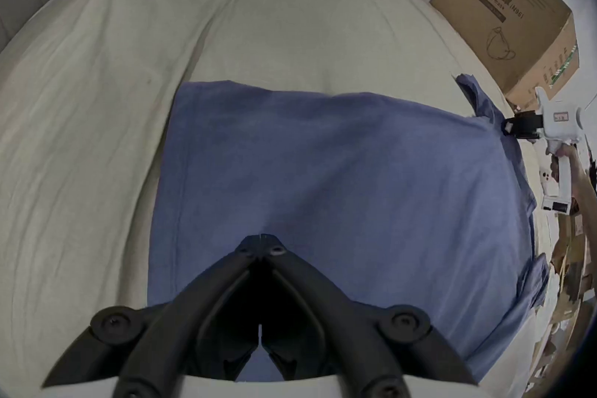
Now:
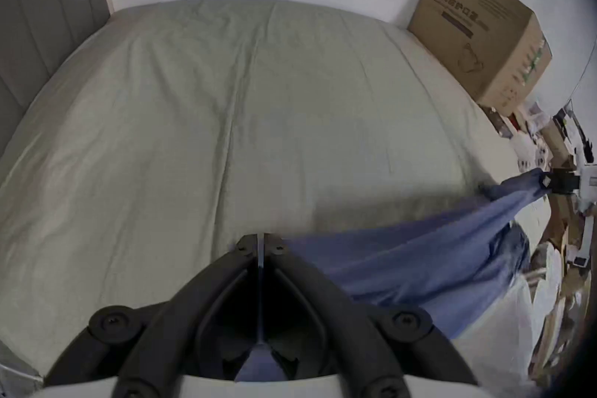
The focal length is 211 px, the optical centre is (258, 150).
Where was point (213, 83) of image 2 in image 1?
[172, 21]
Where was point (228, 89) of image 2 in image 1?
[192, 27]
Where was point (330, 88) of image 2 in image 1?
[348, 37]
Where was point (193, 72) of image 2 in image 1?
[151, 10]
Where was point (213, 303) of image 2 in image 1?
on the gripper
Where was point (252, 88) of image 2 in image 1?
[229, 26]
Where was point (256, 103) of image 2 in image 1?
[231, 45]
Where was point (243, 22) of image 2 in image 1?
out of view
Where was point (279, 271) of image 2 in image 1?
on the gripper
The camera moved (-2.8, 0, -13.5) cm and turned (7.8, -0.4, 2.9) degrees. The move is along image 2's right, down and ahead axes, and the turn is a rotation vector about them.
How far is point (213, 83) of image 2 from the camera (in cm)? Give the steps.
Match in image 1: (172, 21)
Lens distortion: too large to triangulate
Estimated depth: about 36.9 cm
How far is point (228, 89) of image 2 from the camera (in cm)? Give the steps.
Match in image 1: (192, 27)
Lens distortion: too large to triangulate
Estimated depth: about 36.3 cm
